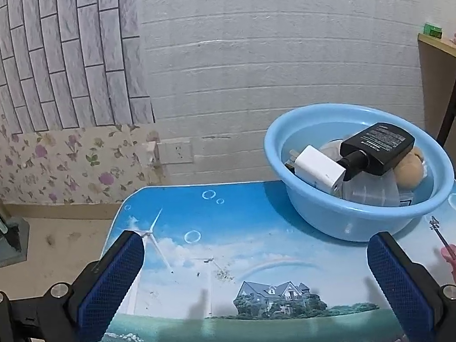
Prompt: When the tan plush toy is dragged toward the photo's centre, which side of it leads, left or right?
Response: Left.

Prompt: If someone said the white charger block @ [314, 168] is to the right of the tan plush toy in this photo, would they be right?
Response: No.

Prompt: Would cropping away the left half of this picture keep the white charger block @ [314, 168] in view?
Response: Yes.

